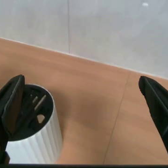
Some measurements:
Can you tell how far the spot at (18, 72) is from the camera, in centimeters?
~68.5 cm.

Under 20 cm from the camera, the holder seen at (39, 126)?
No.

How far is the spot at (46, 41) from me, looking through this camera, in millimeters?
~784 mm.

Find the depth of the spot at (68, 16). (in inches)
~25.4 in.

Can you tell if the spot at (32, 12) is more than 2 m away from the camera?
No.

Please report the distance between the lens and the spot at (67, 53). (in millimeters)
~787 mm.

